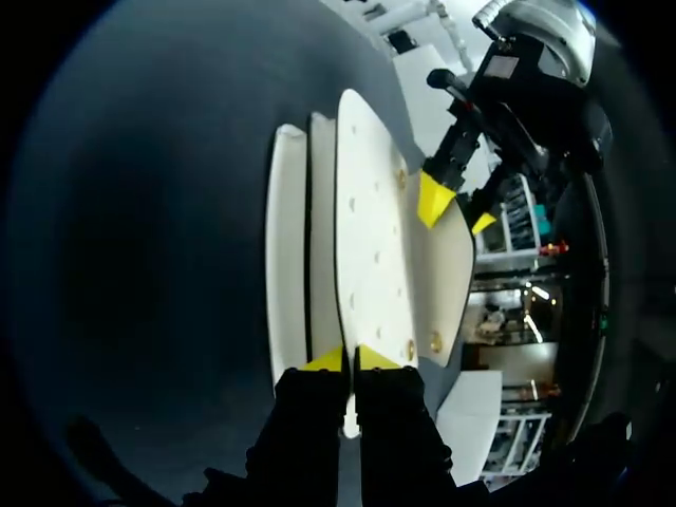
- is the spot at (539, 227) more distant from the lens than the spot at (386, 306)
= yes
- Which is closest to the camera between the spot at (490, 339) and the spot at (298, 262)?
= spot at (298, 262)
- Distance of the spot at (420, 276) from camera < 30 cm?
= yes
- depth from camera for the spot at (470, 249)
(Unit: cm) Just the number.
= 15.1
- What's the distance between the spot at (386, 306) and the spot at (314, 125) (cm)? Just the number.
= 15.6
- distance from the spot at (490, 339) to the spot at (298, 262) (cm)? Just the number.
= 409.7
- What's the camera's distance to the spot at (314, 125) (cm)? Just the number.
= 16.3
